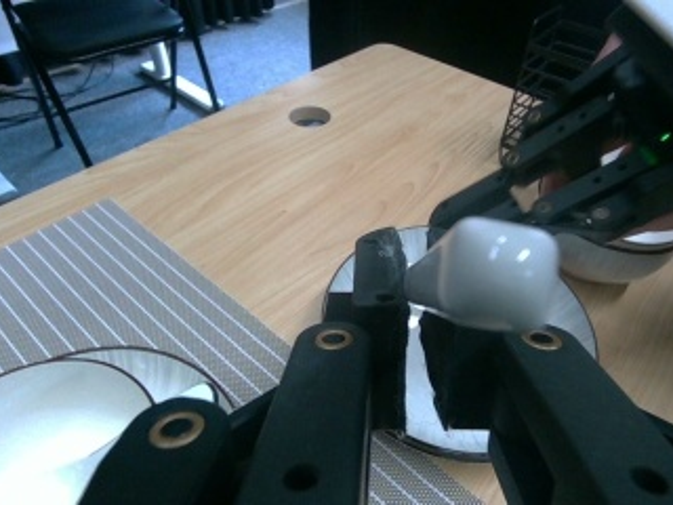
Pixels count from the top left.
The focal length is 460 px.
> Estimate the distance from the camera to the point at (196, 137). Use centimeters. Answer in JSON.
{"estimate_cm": 51.4}
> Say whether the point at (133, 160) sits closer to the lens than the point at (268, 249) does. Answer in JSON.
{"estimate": false}
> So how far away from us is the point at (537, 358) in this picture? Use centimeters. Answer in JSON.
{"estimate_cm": 6.6}
